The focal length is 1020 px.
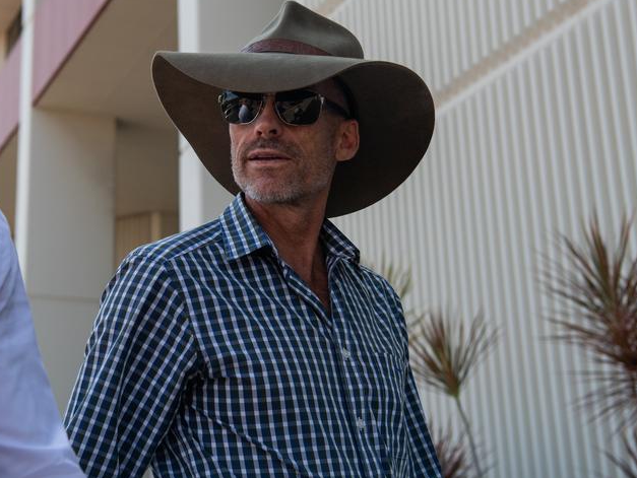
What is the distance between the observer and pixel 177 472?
1851 millimetres

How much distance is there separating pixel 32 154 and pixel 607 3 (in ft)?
25.8

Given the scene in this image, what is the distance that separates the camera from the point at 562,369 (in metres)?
4.34

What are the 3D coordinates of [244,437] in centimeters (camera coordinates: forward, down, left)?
(185, 36, 13)

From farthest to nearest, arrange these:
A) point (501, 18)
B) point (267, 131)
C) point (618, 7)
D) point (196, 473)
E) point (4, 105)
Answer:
point (4, 105) > point (501, 18) > point (618, 7) > point (267, 131) > point (196, 473)

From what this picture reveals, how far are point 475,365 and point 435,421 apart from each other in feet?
1.78

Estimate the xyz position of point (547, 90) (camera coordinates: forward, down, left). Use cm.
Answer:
(461, -67, -104)

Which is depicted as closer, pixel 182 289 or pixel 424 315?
pixel 182 289

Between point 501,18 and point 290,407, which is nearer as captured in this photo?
point 290,407

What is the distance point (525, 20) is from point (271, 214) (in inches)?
115

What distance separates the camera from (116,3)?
9.17 meters

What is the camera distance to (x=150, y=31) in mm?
9700

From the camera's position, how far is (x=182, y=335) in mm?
1877

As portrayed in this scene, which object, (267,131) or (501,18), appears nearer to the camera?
(267,131)

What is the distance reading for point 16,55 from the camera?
40.8 feet

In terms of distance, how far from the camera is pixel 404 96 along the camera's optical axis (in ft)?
8.49

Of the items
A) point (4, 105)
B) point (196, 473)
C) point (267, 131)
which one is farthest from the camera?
point (4, 105)

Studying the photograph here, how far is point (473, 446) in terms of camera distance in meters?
4.38

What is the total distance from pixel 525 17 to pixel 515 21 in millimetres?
81

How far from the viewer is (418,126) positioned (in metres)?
2.67

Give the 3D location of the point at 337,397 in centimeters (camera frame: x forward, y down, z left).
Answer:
(198, 31, -4)

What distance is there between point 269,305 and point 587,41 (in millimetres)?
2863

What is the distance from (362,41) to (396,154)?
11.9 ft
